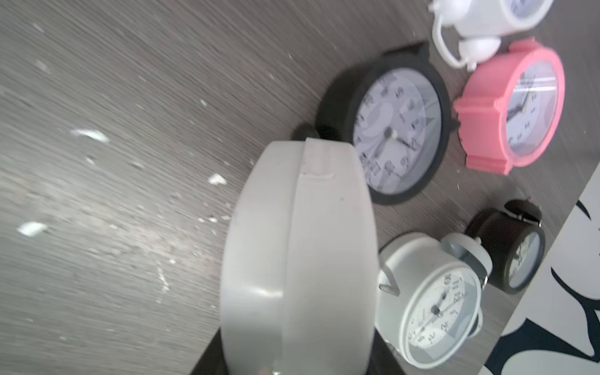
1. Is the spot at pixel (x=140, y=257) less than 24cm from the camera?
Yes
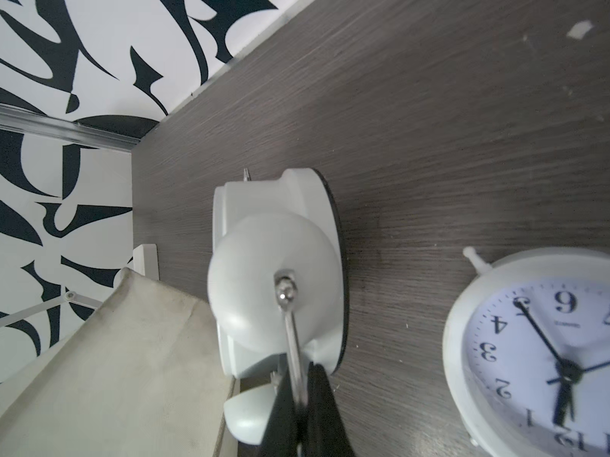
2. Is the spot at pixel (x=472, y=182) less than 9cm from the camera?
No
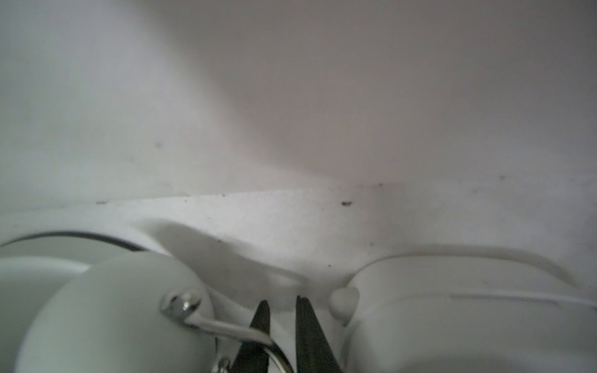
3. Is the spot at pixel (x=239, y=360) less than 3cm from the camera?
No
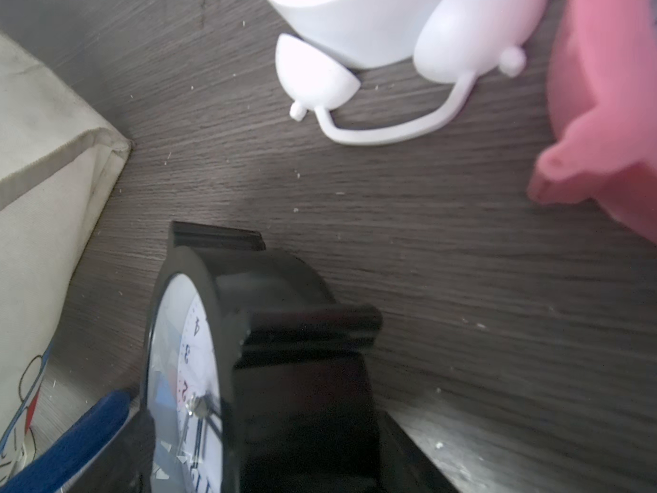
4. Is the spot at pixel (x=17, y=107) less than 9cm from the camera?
No
